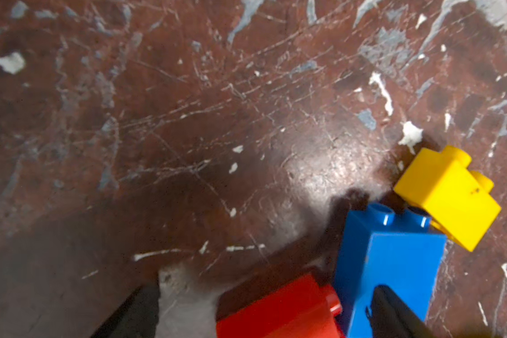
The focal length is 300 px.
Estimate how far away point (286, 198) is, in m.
0.11
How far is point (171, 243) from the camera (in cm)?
9.9
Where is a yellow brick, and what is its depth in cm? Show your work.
Position in the image: (437, 184)
Endpoints: (412, 161), (492, 221)
Span in pixels = sqrt((492 - 412)**2 + (221 - 161)**2) = 100 px
Real span ~ 3.5 cm
Depth = focal length * real span / span in pixels = 300 * 3.5 / 100 = 10.5 cm
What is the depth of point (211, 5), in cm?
8.8
